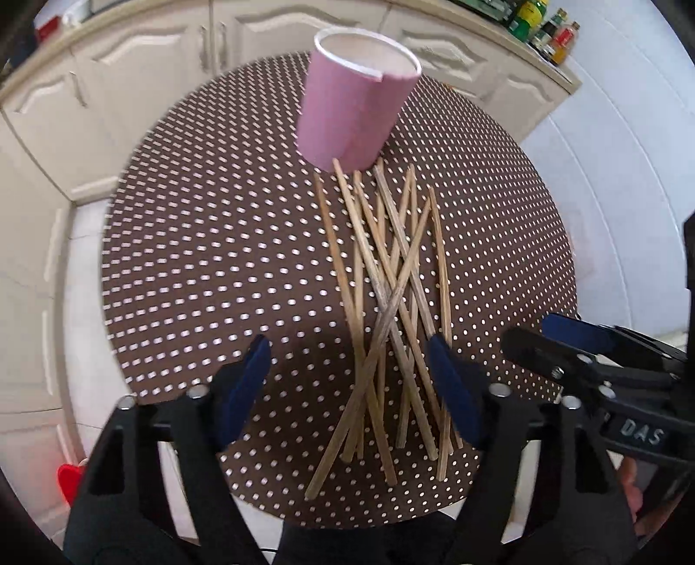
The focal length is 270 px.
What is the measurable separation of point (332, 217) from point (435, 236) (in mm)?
108

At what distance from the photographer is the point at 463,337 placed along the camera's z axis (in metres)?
0.243

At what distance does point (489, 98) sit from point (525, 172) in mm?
608

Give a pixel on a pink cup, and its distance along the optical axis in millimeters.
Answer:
[356, 95], 172 millimeters

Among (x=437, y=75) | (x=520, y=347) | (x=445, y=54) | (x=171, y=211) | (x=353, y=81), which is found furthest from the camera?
(x=437, y=75)

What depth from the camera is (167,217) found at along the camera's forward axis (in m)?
0.203

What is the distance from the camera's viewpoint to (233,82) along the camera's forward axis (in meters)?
0.265

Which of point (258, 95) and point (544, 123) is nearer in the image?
point (258, 95)

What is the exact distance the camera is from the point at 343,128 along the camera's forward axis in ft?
0.674

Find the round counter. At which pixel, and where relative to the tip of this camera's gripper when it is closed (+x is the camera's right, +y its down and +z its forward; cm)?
(195, 282), offset (-12.7, -2.3, 6.6)

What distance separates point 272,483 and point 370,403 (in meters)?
0.112

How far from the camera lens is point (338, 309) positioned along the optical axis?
221 millimetres

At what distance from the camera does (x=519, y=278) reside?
11.24 inches

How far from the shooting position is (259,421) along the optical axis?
0.587 ft

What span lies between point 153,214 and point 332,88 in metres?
0.194

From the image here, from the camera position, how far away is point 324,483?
0.172 m

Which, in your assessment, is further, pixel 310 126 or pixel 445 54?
pixel 445 54

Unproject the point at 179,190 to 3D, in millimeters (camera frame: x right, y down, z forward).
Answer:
(-163, -75, 212)

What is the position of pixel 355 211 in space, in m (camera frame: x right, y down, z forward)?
(0.006, -0.052, 0.243)
